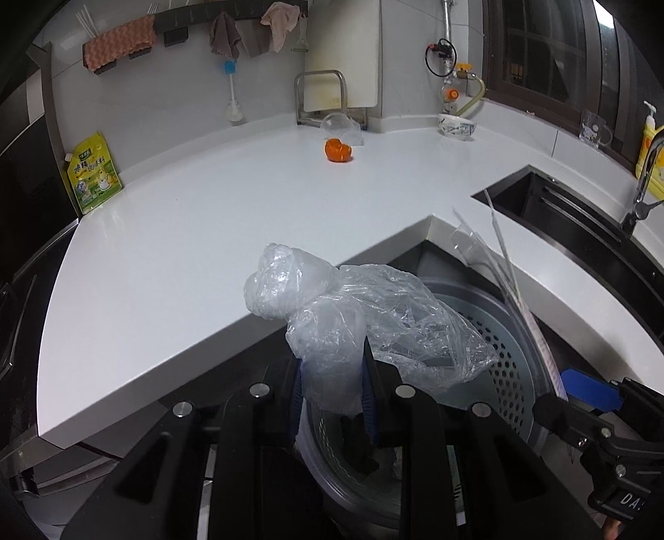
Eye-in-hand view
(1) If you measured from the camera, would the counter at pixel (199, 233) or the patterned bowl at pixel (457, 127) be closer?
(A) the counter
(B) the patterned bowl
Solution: A
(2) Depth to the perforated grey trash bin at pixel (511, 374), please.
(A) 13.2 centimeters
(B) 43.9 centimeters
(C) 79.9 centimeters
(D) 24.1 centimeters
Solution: D
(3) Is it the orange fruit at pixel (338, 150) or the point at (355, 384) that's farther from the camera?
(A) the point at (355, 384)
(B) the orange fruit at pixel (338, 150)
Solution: B
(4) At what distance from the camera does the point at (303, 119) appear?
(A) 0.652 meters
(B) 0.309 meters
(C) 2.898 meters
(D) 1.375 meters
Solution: A
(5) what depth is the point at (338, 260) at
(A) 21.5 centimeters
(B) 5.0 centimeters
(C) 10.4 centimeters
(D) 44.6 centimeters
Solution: A
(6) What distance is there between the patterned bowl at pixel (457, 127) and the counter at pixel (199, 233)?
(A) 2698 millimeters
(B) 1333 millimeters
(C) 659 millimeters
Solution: C
